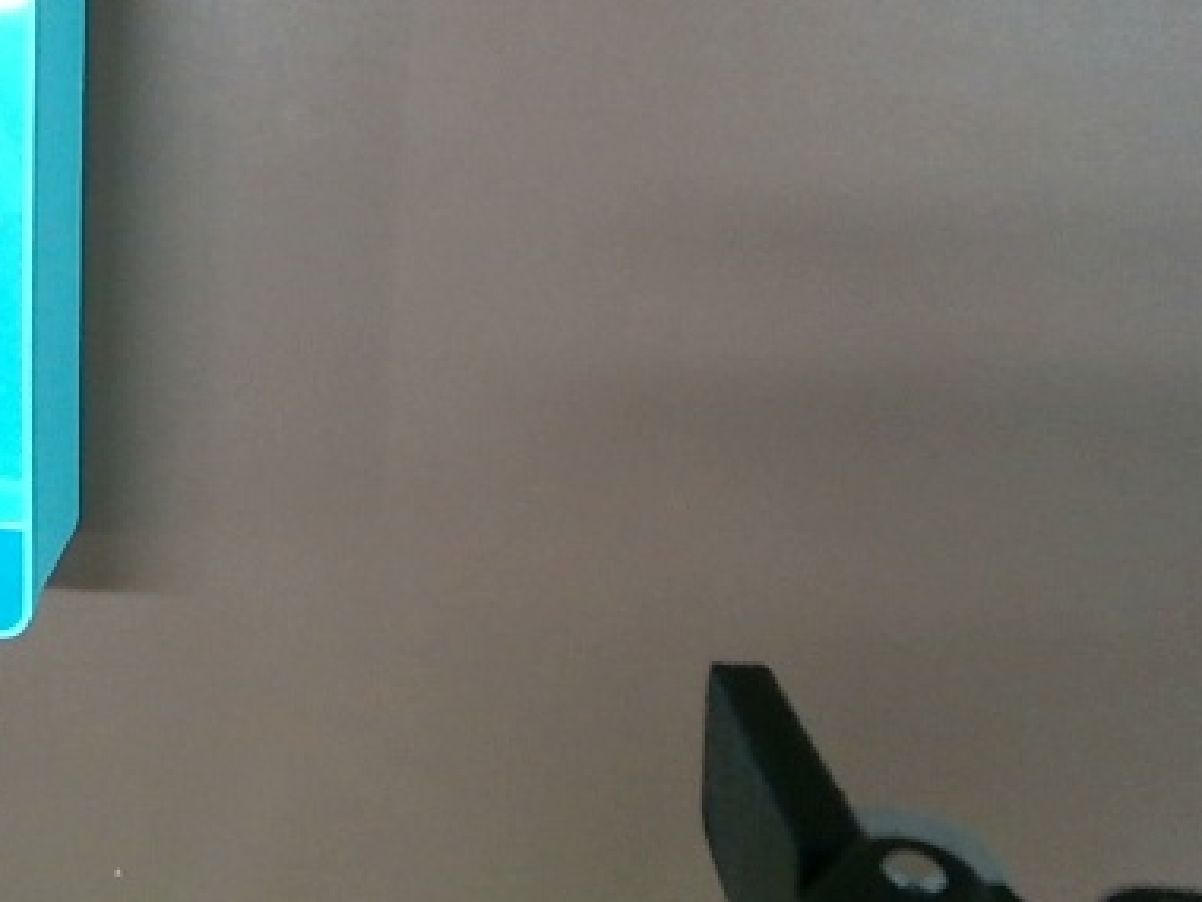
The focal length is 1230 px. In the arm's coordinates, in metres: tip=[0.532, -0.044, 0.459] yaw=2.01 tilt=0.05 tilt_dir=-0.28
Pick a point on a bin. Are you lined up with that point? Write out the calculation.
Bin: at (52, 254)
Spot straight below the gripper: (434, 279)
Error right in the picture ~ -0.176 m
Error up in the picture ~ 0.022 m
Picture right, in the arm's axes = (cos(yaw), sin(yaw)) = (cos(2.01), sin(2.01)) = (-0.425, 0.905)
Picture up, in the arm's axes = (-sin(yaw), cos(yaw)) = (-0.905, -0.425)
Move = error right * picture right + error up * picture up = -0.176 * (-0.425, 0.905) + 0.022 * (-0.905, -0.425) = (0.055, -0.169) m
Target = tip + move = (0.532, -0.044) + (0.055, -0.169) = (0.587, -0.213) m
Length of the move = sqrt(0.055**2 + (-0.169)**2) = 0.178 m
Lined up (within 0.02 m)? 0.178 >= 0.02, so no
